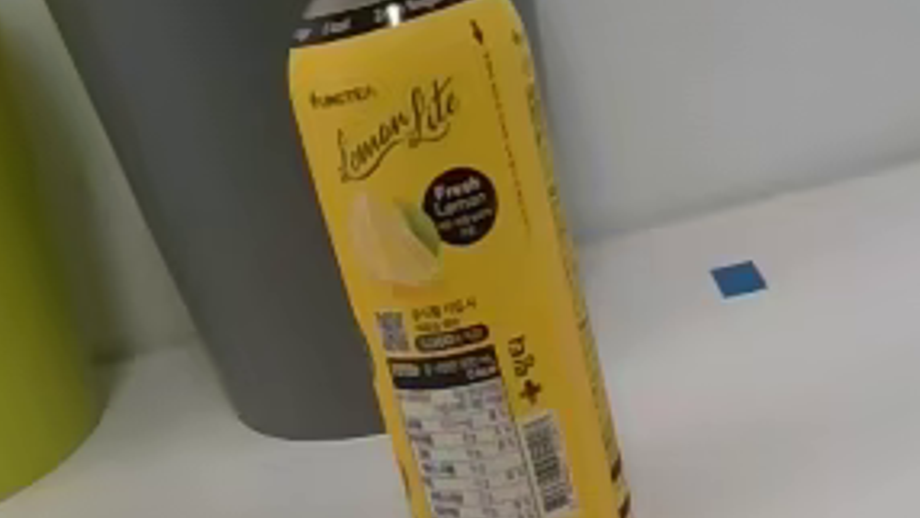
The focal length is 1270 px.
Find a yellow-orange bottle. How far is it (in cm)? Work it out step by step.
Location: (416, 107)
Opposite edges: (334, 243), (555, 188)
Span in pixels = sqrt((555 - 334)**2 + (243 - 188)**2) = 228 px
Physical span ~ 5.9 cm
Distance from the camera = focal length * physical span / span in pixels = 1270 * 5.9 / 228 = 32.9 cm
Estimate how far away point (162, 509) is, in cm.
49.0
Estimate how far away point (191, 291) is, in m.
0.515
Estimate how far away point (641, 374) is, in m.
0.484
